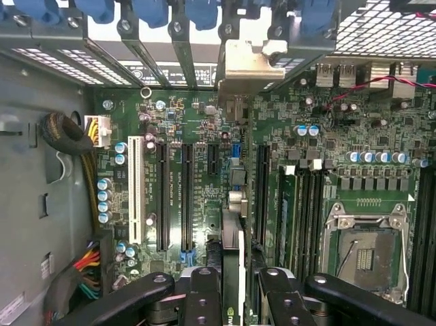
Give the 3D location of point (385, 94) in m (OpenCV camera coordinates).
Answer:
(0.127, -0.055, 0.201)

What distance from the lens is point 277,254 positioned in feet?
0.756

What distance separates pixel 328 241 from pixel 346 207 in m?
0.033

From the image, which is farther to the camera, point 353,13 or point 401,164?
point 401,164

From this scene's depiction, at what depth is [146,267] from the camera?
0.228m

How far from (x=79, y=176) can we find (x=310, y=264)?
0.205 meters

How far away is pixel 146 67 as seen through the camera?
154 mm

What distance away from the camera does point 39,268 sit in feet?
0.519

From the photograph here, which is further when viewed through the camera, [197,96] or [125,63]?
[197,96]

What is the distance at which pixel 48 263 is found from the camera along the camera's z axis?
167mm

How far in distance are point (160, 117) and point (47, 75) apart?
8.1cm

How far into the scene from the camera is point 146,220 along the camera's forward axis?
0.733ft

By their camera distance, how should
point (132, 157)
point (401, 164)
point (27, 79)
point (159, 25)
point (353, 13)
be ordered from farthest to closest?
point (401, 164) > point (132, 157) > point (27, 79) > point (353, 13) > point (159, 25)

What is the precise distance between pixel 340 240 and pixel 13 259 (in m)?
0.233

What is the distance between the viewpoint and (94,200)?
0.217 meters

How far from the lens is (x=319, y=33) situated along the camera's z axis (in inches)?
4.26

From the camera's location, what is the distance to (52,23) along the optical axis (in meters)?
0.102

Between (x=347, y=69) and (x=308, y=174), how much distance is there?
8.6cm

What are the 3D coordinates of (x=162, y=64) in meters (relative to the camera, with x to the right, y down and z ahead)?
(-0.030, -0.056, 0.146)

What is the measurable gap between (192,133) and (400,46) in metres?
0.152

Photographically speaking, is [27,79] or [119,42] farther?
[27,79]

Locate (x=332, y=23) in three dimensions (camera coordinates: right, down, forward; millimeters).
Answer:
(47, -58, 108)

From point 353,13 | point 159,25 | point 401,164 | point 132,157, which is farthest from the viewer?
point 401,164
